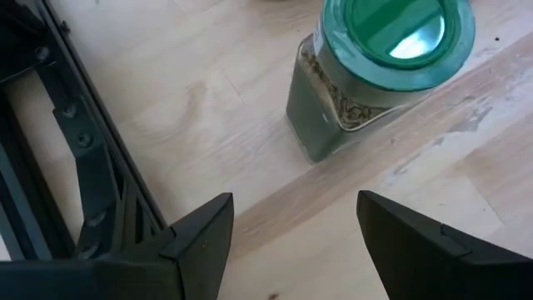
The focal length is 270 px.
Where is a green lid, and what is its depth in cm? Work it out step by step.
Location: (400, 41)
Opposite edges: (328, 45), (472, 45)
Apparent size = 472 − 328 = 144 px
Actual size ≈ 3.8 cm
Depth = focal length × actual size / apparent size = 270 × 3.8 / 144 = 7.1 cm
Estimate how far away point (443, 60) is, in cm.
6.9
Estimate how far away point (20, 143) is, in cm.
16.5
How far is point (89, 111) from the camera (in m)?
0.154
